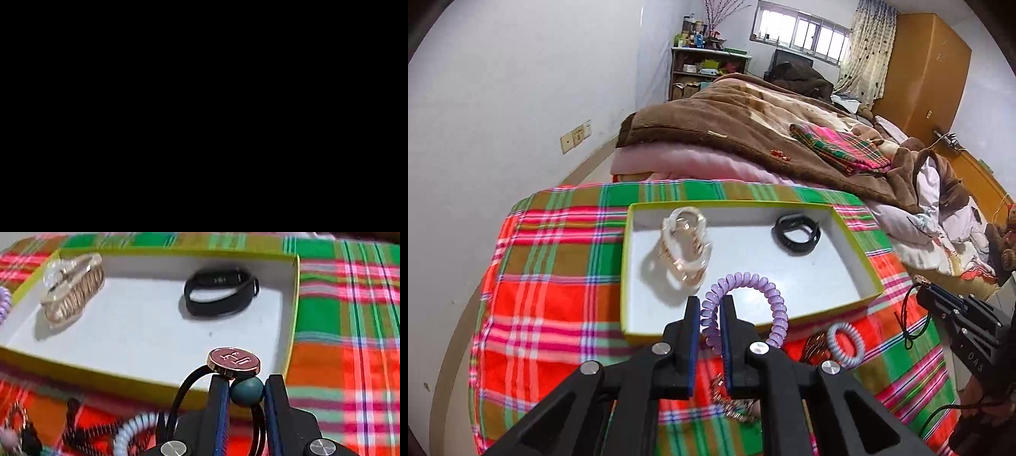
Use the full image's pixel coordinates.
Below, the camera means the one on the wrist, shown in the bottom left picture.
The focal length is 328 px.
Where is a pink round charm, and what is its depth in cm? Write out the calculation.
Position in the image: (234, 360)
Edge pixels: (206, 362), (259, 362)
Apparent span = 259 - 206 = 53 px
True span: about 2.0 cm
Depth = focal length * true span / apparent span = 328 * 2.0 / 53 = 12.4 cm
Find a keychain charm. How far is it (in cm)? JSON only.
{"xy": [22, 445], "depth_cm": 17.4}
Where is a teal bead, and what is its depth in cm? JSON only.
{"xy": [247, 389], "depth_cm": 11.3}
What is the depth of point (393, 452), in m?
0.173
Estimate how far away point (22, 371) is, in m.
0.243
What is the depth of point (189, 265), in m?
0.317
